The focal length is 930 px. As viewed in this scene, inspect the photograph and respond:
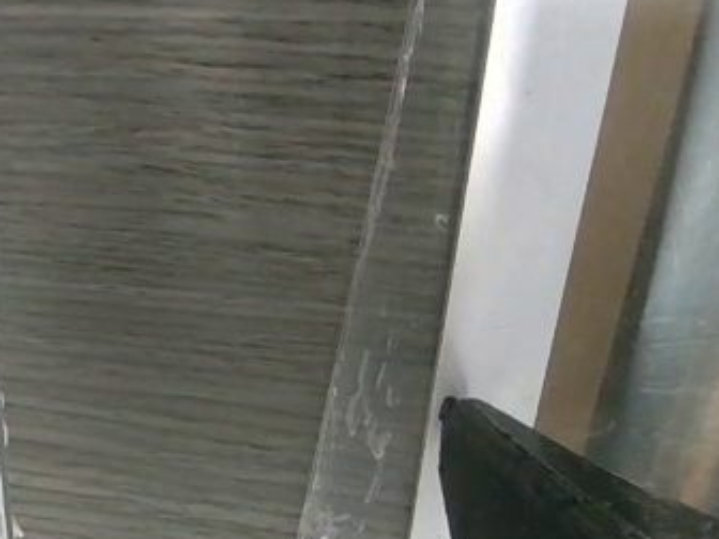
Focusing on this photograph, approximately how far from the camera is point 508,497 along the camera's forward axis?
4.70 inches

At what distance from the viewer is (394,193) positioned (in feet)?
0.477

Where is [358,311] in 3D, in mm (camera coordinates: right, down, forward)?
(-1, 7, 153)

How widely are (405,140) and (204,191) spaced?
0.033m

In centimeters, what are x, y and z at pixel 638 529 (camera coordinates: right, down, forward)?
(2.6, 2.5, 9.3)

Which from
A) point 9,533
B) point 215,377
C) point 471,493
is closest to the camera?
point 471,493

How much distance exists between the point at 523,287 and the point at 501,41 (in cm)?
3.8

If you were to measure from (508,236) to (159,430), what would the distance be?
7.1 cm

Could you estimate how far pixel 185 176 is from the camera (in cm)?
14.7

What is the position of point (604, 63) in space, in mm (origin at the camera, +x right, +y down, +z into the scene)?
(33, -28, 136)

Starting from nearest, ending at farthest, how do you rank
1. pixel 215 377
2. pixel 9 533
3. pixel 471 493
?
1. pixel 471 493
2. pixel 215 377
3. pixel 9 533

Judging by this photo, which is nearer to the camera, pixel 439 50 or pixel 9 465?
pixel 439 50

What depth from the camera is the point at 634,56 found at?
135mm

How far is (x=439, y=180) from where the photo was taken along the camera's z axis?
0.144 meters

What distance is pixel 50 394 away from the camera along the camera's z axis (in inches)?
6.49

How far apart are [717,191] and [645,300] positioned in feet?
0.062

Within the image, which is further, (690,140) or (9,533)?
(9,533)

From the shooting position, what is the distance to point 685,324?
149 mm

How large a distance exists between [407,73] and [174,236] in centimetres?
4.6

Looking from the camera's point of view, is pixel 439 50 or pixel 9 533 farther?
pixel 9 533

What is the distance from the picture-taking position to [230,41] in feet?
0.455

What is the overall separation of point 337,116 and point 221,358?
0.047m

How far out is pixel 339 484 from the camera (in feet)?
0.544
